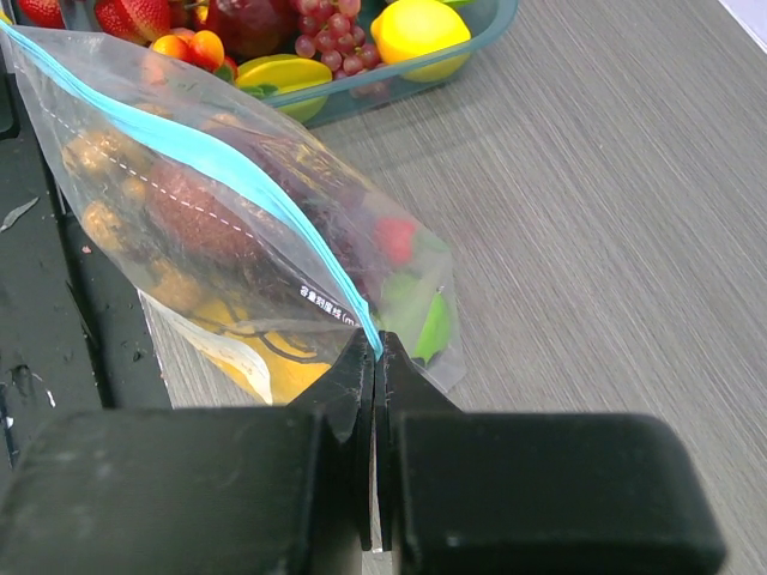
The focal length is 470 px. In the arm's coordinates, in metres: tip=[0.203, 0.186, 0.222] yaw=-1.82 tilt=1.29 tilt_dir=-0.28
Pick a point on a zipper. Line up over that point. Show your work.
Zipper: at (204, 156)
Where the gripper would land: (346, 425)
Error right in the picture ~ -0.059 m
Error up in the picture ~ 0.059 m
Picture right, in the arm's axes = (cos(yaw), sin(yaw)) = (cos(-1.82), sin(-1.82)) = (-0.247, -0.969)
Picture up, in the arm's axes = (-sin(yaw), cos(yaw)) = (0.969, -0.247)
Move = error right * picture right + error up * picture up = -0.059 * (-0.247, -0.969) + 0.059 * (0.969, -0.247) = (0.072, 0.043) m
Goal = tip + move = (0.203, 0.186) + (0.072, 0.043) = (0.275, 0.229) m
Length of the move = sqrt(0.072**2 + 0.043**2) = 0.084 m
Lined up to begin with (within 0.02 m)? 0.084 >= 0.02, so no
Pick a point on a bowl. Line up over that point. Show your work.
Bowl: at (396, 90)
Where the gripper would land: (346, 425)
Error right in the picture ~ 0.032 m
Error up in the picture ~ 0.291 m
Picture right, in the arm's axes = (cos(yaw), sin(yaw)) = (cos(-1.82), sin(-1.82)) = (-0.247, -0.969)
Picture up, in the arm's axes = (-sin(yaw), cos(yaw)) = (0.969, -0.247)
Move = error right * picture right + error up * picture up = 0.032 * (-0.247, -0.969) + 0.291 * (0.969, -0.247) = (0.274, -0.103) m
Goal = tip + move = (0.203, 0.186) + (0.274, -0.103) = (0.477, 0.083) m
Length of the move = sqrt(0.274**2 + (-0.103)**2) = 0.293 m
Lined up to begin with (within 0.02 m)? 0.293 >= 0.02, so no
